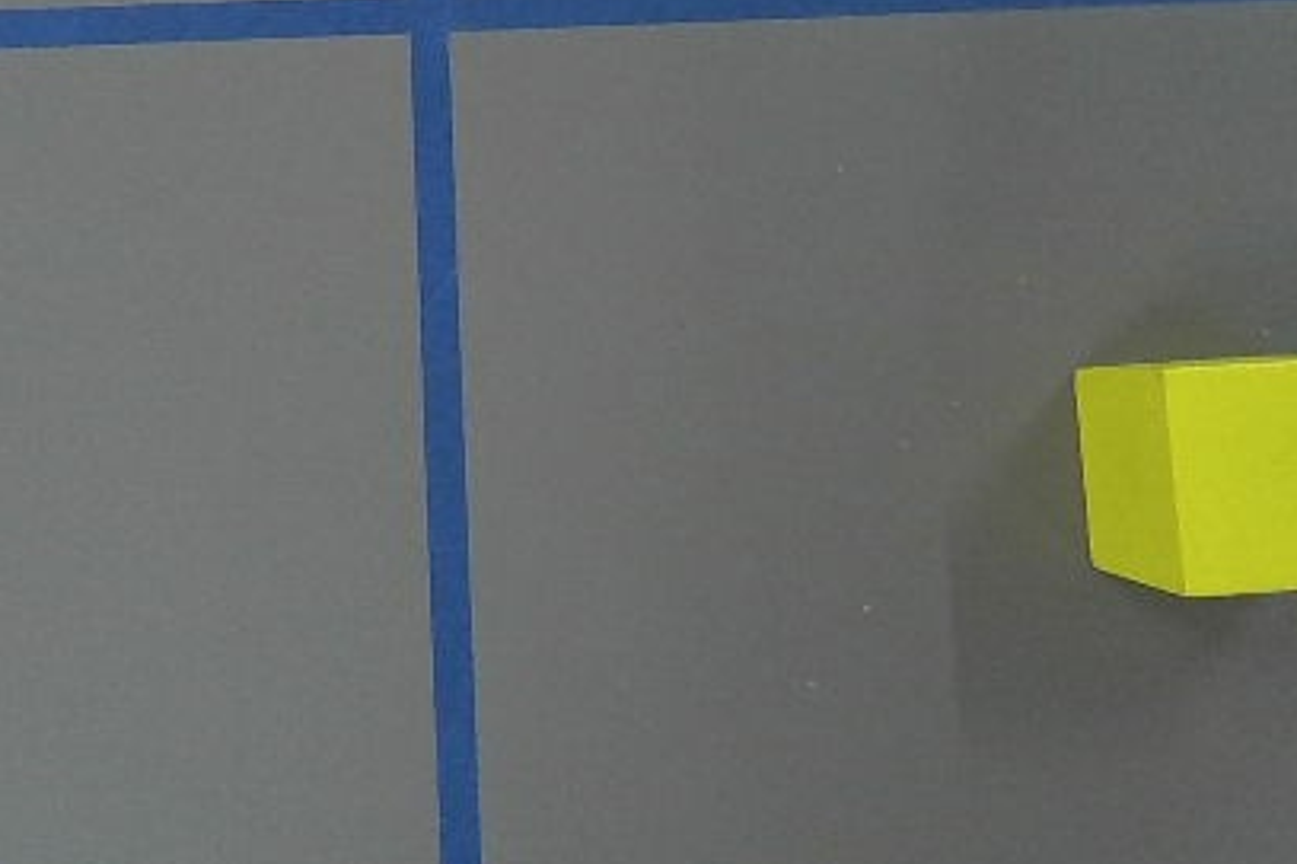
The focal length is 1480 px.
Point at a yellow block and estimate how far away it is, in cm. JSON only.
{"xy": [1234, 473], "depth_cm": 32.1}
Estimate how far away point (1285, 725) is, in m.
0.365
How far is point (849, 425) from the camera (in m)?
0.370
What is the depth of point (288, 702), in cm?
36.5
